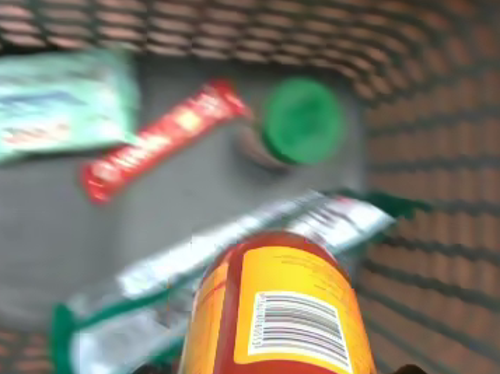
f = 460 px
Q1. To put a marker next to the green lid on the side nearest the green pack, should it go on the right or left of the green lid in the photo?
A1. left

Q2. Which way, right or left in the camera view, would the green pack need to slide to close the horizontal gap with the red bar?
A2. right

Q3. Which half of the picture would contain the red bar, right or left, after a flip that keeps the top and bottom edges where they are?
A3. right

